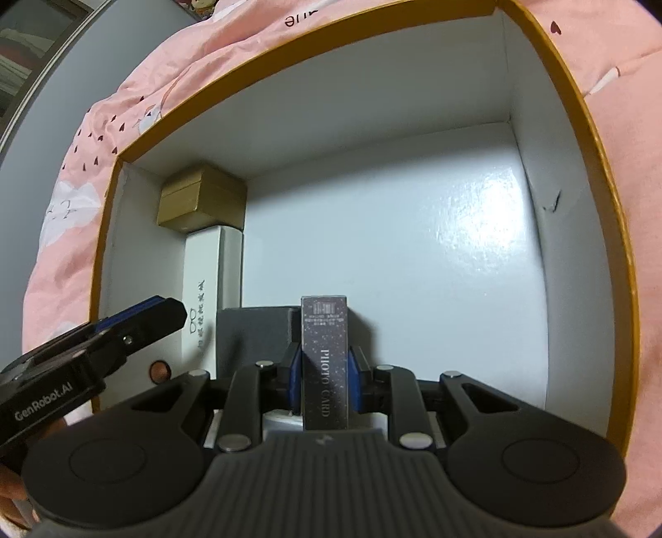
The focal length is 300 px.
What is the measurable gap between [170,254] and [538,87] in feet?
0.979

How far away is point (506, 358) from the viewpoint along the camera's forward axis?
0.160 m

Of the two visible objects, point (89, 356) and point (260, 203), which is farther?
point (260, 203)

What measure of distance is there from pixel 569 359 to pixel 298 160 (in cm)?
23.4

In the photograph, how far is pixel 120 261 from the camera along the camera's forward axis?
0.706 feet

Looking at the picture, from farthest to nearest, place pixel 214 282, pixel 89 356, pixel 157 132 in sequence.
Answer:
pixel 214 282, pixel 157 132, pixel 89 356

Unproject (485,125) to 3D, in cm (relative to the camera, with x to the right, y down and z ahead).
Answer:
(11.2, -10.7, 17.7)

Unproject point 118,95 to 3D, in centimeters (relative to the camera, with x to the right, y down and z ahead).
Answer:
(-36.2, -31.9, 38.1)

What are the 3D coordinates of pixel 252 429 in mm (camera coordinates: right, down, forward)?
(-16, 32, 60)

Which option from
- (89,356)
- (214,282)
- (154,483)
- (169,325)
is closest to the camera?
(154,483)

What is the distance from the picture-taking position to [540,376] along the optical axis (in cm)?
14.7

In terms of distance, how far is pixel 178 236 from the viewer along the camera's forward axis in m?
0.272

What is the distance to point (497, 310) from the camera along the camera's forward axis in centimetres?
16.7

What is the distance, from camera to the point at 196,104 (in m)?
0.164

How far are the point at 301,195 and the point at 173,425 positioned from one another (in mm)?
212

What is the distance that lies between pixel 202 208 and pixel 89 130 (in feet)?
1.317

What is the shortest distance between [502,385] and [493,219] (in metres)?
0.103

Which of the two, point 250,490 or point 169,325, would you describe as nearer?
point 250,490

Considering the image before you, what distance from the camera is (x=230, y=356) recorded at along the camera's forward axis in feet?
0.705

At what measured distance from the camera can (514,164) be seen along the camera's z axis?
16.8 centimetres

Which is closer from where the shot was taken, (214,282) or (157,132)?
(157,132)

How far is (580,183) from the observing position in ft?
0.259

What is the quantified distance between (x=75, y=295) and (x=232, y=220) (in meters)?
0.235
